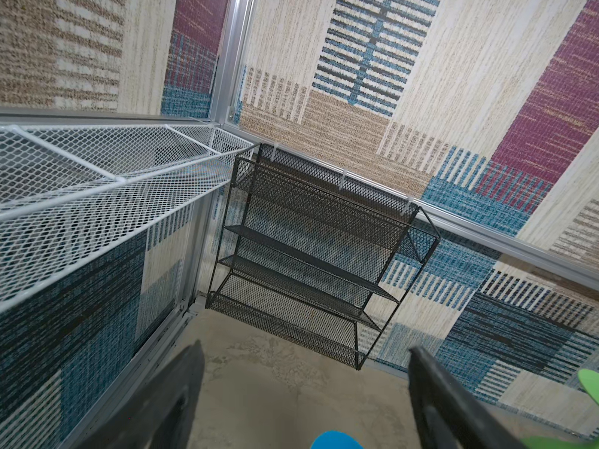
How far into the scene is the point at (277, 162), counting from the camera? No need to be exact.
0.48 meters
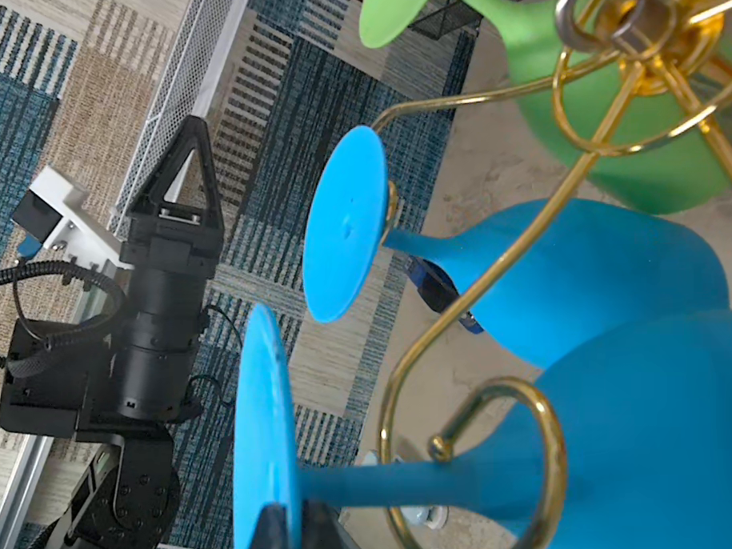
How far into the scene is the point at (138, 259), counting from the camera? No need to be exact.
0.34 meters
